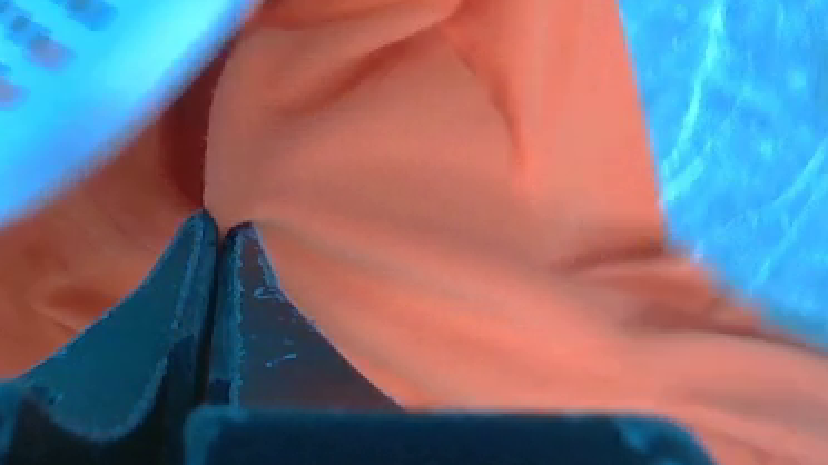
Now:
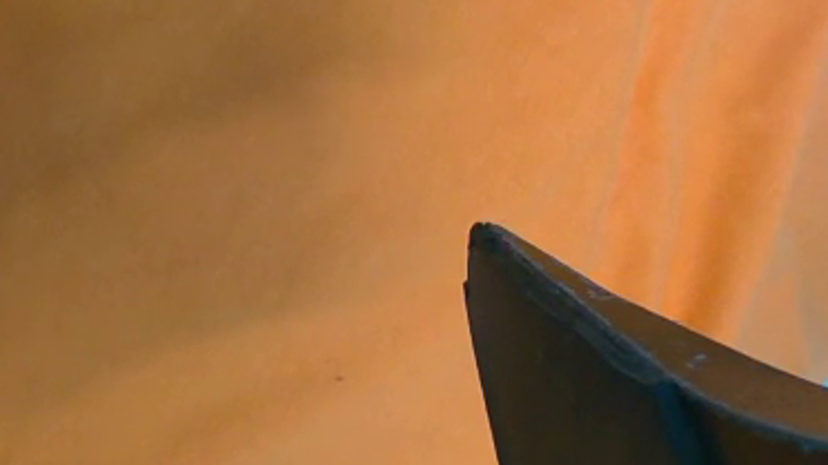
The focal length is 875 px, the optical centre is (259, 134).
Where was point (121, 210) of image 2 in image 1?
[365, 164]
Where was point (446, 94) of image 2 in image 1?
[555, 163]
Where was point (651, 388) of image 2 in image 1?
on the gripper
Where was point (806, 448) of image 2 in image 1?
on the gripper
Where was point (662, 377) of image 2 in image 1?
on the gripper
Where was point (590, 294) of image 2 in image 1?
on the gripper
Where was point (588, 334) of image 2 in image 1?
on the gripper
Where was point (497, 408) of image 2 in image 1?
on the gripper
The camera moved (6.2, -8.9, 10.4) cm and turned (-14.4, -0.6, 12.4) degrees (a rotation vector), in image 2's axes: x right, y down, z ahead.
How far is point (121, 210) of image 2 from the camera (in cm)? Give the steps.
Same point in image 1: (365, 164)
Lens distortion: small
With the camera's turn undone = (365, 164) rotated by (14.4, 0.6, -12.4) degrees = (357, -83)
Disparity in y = -83 − 210 = -293 px
Pixels from centre = -83 − 134 = -217 px
Depth = (focal length × move down − pixels from centre × move ahead) / disparity = (875 × (-8.9) − (-217) × 10.4) / (-293) = (-7787.5 − (-2256.8)) / (-293) = -5530.7 / (-293) = 18.9 cm
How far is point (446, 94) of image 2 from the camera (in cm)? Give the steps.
Same point in image 1: (555, 163)
Lens distortion: small
With the camera's turn undone = (555, 163) rotated by (14.4, 0.6, -12.4) degrees = (550, -127)
Disparity in y = -127 − 94 = -221 px
Pixels from centre = -127 − 134 = -261 px
Depth = (focal length × move down − pixels from centre × move ahead) / disparity = (875 × (-8.9) − (-261) × 10.4) / (-221) = (-7787.5 − (-2714.4)) / (-221) = -5073.1 / (-221) = 23.0 cm
